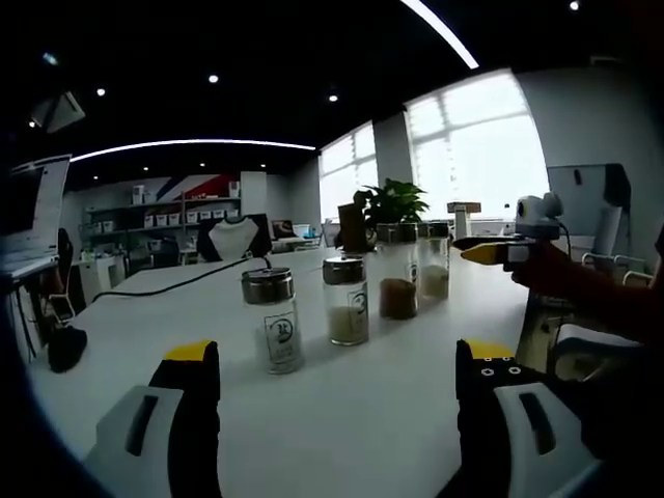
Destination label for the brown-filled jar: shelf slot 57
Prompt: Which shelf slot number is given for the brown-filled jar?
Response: The brown-filled jar should go in shelf slot 57.

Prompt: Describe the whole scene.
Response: A row of clear jars with metal lids stands on a white table in a room with a dark ceiling and bright windows. A leafy green plant is behind them, with shelves along the back of the room. On the right, someone's arm reaches in with a yellow-tipped device.

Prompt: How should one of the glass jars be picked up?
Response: Grip it gently around its glass body and keep it upright so it doesn't slip or spill.

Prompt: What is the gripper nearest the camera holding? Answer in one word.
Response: Nothing

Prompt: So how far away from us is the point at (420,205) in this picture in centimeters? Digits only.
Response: 100.6

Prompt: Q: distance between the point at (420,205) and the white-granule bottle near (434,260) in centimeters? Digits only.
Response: 76.2

